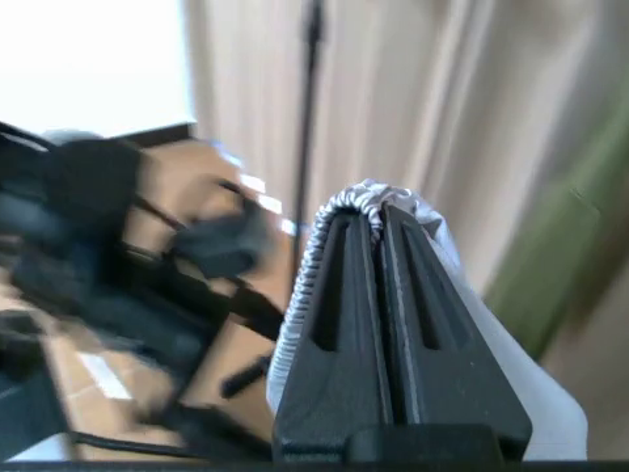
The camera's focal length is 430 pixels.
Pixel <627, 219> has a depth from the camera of 0.55 meters.
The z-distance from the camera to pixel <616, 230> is 0.57 meters.
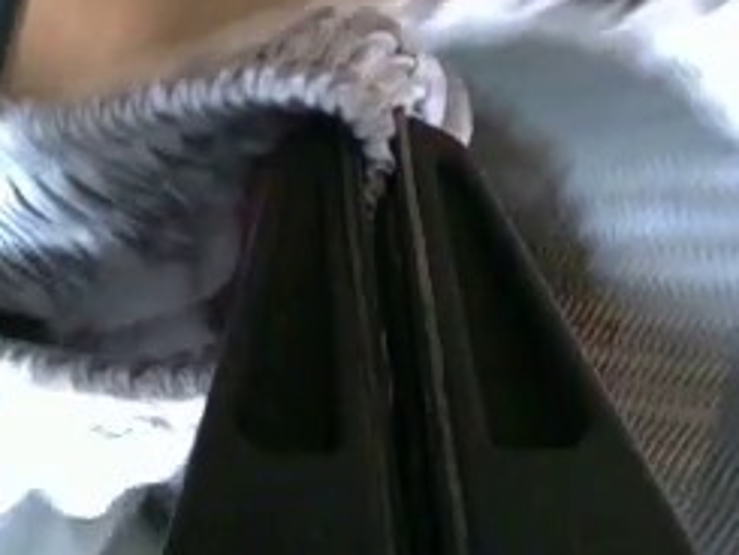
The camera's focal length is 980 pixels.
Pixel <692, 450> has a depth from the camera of 0.65 meters.
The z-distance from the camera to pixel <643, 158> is 0.61 meters.
